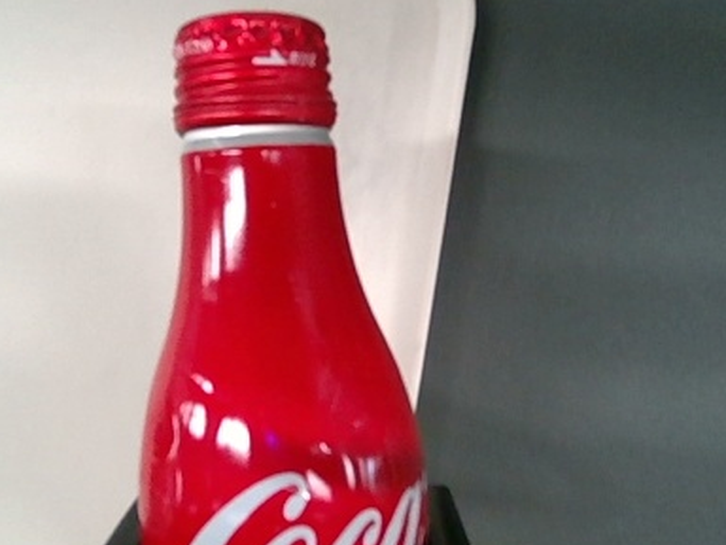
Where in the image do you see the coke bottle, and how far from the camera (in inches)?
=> 280,441, 4 inches
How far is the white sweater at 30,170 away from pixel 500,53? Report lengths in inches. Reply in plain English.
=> The camera can't see the white sweater from here.
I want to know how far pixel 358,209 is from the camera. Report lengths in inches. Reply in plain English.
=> The camera is 9 inches from pixel 358,209.
